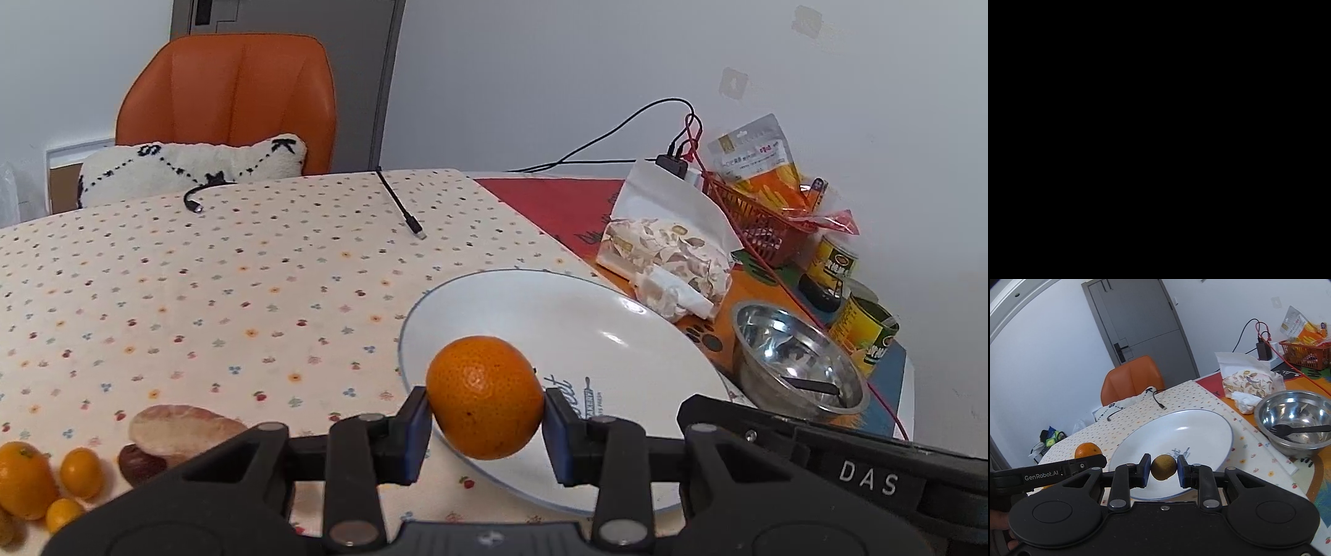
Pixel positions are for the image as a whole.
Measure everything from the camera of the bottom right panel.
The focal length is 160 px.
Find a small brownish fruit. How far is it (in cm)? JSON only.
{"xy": [1164, 466], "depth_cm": 11.8}
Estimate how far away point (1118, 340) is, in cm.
153.8
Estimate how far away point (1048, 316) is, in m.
1.211
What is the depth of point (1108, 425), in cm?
53.7
